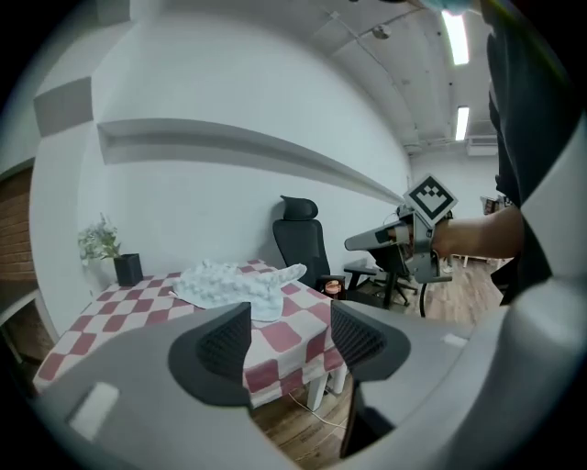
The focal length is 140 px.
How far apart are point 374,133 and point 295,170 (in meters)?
1.676

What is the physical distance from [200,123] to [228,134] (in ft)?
0.568

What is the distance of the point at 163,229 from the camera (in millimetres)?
547

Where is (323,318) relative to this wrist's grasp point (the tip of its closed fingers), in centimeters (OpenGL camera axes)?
(6.9, -16.0, -20.4)

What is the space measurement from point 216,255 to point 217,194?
0.347 meters

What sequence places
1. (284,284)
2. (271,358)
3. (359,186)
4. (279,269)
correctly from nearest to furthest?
(271,358) < (284,284) < (279,269) < (359,186)

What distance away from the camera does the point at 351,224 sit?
151.7 centimetres

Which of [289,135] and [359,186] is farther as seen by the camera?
[359,186]

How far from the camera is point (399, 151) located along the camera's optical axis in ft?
8.329

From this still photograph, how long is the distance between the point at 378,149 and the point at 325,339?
93.04 inches

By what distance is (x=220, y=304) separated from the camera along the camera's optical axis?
346mm

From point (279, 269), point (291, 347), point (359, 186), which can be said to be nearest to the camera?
point (291, 347)

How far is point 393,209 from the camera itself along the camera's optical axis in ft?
8.548

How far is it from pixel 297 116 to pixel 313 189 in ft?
1.888

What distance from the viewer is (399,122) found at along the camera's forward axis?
215.8 centimetres

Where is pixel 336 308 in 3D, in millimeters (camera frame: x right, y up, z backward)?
(29, -51, -84)

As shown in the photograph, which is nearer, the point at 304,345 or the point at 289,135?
the point at 304,345

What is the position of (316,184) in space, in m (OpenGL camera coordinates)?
(0.207, 0.424, -1.149)

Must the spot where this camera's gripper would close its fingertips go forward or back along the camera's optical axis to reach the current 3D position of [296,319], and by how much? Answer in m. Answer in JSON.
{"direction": "forward", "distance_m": 0.200}

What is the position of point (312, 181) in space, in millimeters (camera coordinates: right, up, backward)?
(163, 443, -1115)

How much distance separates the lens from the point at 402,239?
0.603ft

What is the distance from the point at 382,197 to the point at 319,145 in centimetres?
183.4

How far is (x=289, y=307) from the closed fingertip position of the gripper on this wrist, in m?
0.300

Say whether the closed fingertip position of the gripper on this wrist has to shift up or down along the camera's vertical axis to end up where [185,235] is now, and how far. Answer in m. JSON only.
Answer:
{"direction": "up", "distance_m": 0.045}

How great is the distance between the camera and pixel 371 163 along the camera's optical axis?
1504mm

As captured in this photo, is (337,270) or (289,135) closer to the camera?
(289,135)

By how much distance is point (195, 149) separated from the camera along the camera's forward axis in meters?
0.600
